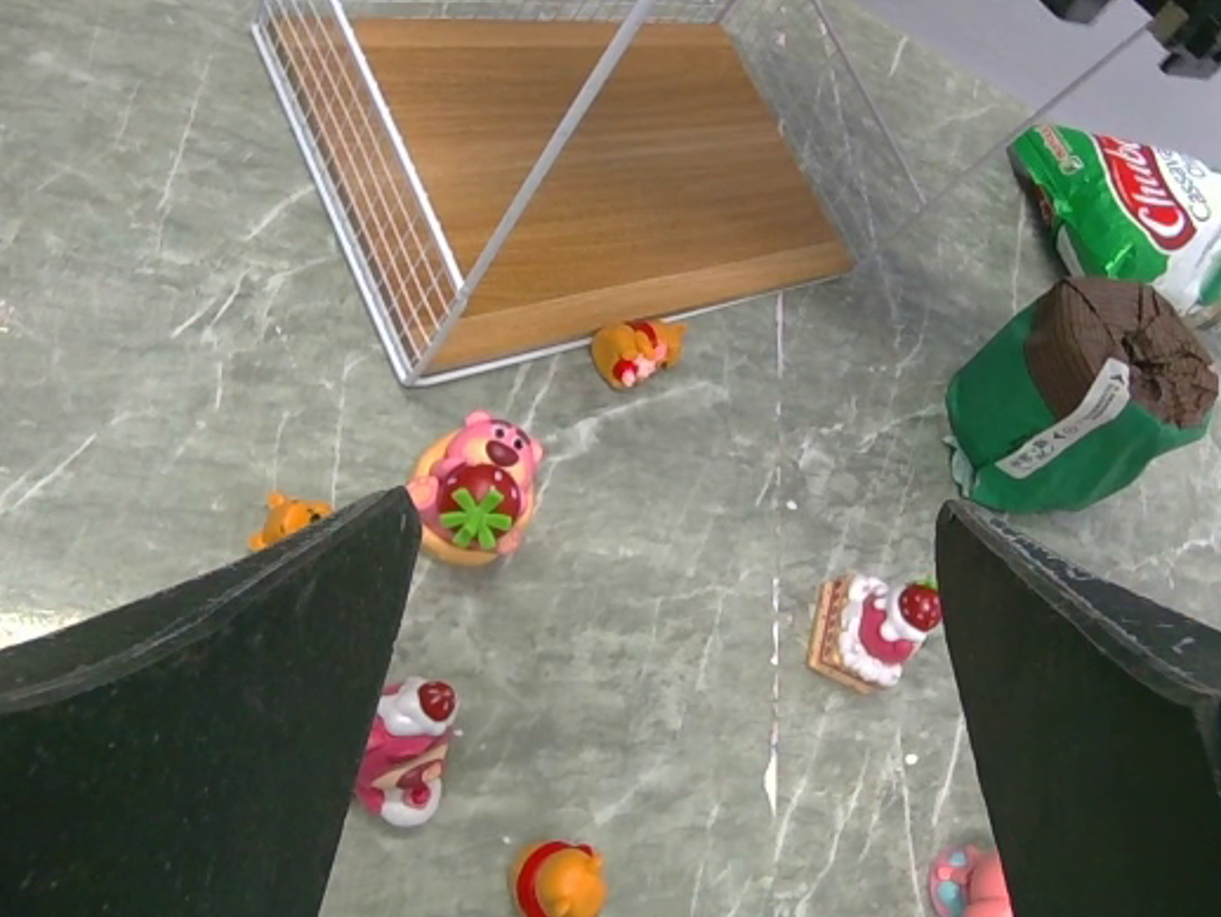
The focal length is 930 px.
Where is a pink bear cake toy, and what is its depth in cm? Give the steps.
Position in the image: (472, 477)
Opposite edges: (442, 560), (505, 421)
Apparent size = sqrt((505 - 442)^2 + (560 - 421)^2) = 153 px
Actual size ≈ 6.2 cm
Distance from the camera = focal length * actual size / apparent size = 930 * 6.2 / 153 = 37.7 cm
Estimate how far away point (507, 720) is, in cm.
37.2
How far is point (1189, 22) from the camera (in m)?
0.235
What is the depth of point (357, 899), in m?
0.321
